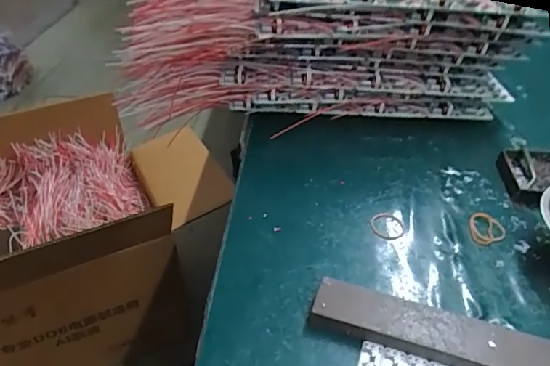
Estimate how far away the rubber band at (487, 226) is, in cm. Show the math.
Endpoints: (469, 229), (504, 229)
True size: about 3.1 cm
Size in the image = 504 - 469 = 35 px
Focal length: about 470 px
Depth = focal length * true size / size in the image = 470 * 3.1 / 35 = 41.6 cm
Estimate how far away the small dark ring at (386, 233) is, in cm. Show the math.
Endpoints: (370, 226), (403, 226)
True size: about 3.0 cm
Size in the image = 403 - 370 = 33 px
Depth = focal length * true size / size in the image = 470 * 3.0 / 33 = 42.7 cm
